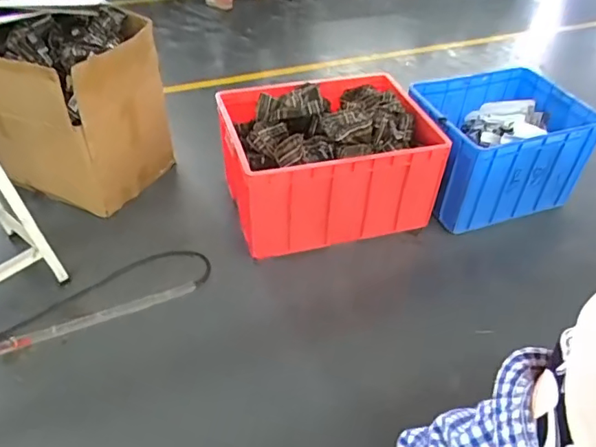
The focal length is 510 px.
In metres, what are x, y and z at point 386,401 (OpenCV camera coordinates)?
(0.287, 0.575, 1.635)

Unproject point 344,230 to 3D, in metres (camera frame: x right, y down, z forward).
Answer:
(0.164, 0.023, 1.777)

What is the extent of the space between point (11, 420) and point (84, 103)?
955 mm

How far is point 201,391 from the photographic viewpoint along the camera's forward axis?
1.60 m

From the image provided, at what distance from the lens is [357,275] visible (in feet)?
5.50

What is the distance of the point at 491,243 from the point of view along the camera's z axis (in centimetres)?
181.0

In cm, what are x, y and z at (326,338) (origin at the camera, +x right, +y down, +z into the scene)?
(9.5, 37.5, 165.6)

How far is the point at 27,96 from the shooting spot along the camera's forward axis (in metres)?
1.58

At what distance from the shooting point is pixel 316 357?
1655mm

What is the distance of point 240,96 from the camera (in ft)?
6.03

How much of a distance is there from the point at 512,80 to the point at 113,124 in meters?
1.54

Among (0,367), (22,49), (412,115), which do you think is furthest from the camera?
(412,115)

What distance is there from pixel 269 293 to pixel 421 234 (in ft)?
2.01

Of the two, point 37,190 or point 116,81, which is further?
point 37,190

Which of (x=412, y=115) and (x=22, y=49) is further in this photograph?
(x=412, y=115)

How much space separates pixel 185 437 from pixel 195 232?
31.82 inches

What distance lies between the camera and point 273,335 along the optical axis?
5.397 ft

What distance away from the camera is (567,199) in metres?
2.05

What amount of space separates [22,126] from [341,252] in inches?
44.31

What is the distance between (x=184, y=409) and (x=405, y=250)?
2.868ft

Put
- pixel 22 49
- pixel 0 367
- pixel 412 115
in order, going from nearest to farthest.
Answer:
pixel 0 367 < pixel 22 49 < pixel 412 115

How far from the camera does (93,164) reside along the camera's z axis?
175.7 cm

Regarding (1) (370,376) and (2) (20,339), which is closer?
(2) (20,339)
